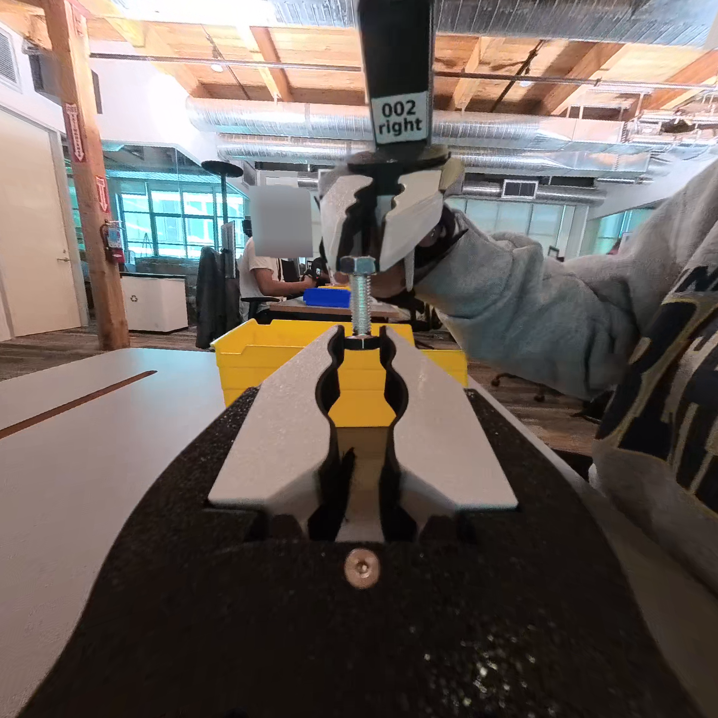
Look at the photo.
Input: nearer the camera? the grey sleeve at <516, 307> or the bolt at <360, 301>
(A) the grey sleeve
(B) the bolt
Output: (B) the bolt
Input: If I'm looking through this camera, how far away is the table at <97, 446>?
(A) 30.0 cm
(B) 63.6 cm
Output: (A) 30.0 cm
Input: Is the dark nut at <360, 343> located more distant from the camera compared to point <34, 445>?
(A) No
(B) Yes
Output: (A) No
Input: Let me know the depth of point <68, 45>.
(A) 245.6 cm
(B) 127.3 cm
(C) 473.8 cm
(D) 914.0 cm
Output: (A) 245.6 cm
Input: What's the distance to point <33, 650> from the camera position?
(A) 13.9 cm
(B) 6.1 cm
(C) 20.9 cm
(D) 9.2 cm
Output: (A) 13.9 cm
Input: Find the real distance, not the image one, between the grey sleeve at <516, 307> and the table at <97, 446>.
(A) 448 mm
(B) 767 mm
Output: (A) 448 mm
